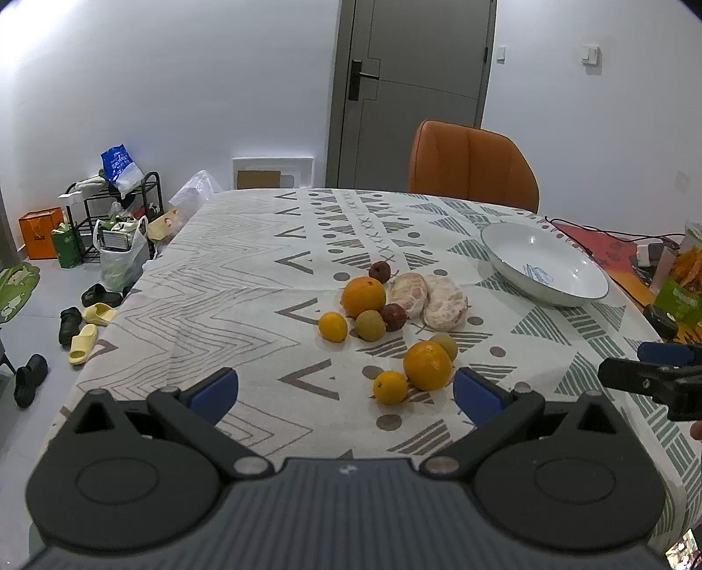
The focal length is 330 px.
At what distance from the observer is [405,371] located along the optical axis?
0.24m

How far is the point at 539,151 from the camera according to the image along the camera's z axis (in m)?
1.20

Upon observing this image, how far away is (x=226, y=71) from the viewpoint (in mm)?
1345

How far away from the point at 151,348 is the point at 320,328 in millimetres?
152

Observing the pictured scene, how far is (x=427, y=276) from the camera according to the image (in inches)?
14.56

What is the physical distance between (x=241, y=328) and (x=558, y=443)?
263 mm

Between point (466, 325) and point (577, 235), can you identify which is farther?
point (577, 235)

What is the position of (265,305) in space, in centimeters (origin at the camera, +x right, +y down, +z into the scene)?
(-8.0, 1.2, 30.9)

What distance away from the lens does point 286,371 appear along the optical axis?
244mm

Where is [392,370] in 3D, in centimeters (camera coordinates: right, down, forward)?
(3.3, 5.7, 23.5)

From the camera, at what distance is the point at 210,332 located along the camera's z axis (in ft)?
0.89

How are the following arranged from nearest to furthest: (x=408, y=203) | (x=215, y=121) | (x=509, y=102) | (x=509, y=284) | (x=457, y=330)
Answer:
(x=457, y=330)
(x=509, y=284)
(x=408, y=203)
(x=509, y=102)
(x=215, y=121)

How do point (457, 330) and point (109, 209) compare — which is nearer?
point (457, 330)

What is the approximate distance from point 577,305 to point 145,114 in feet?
6.71

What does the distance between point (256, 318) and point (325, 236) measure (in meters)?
0.19

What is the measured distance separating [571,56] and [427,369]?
148.1cm

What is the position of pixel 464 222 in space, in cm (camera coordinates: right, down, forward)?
(20.3, -12.2, 53.6)

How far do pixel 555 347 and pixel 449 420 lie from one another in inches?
6.63

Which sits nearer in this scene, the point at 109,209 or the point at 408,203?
the point at 408,203

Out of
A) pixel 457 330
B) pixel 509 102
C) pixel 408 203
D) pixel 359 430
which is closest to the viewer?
pixel 359 430

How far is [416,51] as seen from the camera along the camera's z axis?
1397 mm

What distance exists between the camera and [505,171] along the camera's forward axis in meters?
0.91

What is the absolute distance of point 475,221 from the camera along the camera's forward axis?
54.6cm
